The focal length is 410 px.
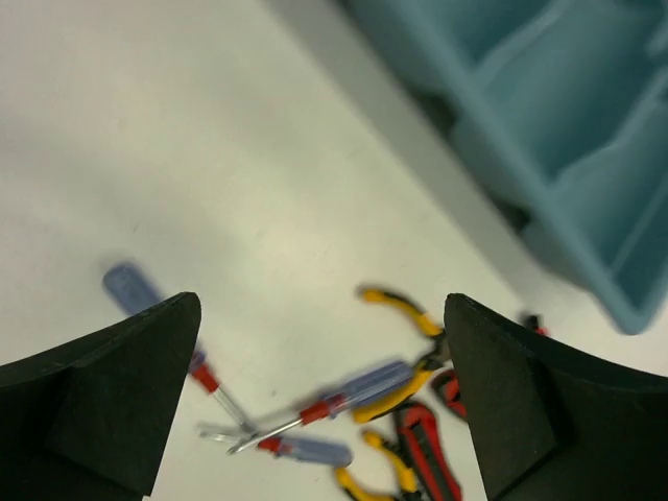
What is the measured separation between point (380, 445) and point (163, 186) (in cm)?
26.3

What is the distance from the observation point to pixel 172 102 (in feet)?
0.82

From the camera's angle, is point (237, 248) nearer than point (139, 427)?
No

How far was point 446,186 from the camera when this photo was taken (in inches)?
13.72

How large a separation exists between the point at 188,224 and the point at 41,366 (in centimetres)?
19.2

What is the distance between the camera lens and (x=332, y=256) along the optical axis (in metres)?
0.31

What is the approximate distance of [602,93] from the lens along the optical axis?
357 mm

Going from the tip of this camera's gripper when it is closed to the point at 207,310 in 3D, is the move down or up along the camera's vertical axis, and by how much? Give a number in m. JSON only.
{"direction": "down", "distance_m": 0.021}

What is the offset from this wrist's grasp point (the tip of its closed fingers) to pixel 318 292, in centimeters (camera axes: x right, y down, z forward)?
(-0.8, 1.2, 16.0)

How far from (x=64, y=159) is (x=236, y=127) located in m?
0.10

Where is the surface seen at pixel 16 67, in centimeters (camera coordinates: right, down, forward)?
(-17.3, -10.2, 21.7)

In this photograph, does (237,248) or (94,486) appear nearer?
(94,486)

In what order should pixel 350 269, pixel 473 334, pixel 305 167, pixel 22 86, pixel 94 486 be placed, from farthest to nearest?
pixel 350 269
pixel 305 167
pixel 22 86
pixel 473 334
pixel 94 486

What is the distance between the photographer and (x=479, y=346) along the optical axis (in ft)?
0.37

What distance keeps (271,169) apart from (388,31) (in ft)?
0.38

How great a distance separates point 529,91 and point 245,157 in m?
0.25

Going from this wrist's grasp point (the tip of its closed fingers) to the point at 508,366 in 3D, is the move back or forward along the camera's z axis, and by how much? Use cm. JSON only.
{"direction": "back", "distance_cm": 5.5}

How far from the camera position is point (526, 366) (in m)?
0.09

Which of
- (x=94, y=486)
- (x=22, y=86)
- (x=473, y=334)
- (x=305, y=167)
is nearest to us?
(x=94, y=486)

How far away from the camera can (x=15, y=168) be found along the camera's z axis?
222mm

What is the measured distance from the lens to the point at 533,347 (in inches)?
3.60

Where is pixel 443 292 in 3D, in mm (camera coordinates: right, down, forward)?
(94, 33, 361)

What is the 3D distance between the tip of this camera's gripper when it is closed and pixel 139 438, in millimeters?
71

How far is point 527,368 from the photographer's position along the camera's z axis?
0.08 meters

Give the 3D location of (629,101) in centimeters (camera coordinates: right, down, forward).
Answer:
(24.2, -12.8, 33.3)

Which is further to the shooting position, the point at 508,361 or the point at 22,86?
the point at 22,86

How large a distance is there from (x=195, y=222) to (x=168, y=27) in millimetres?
119
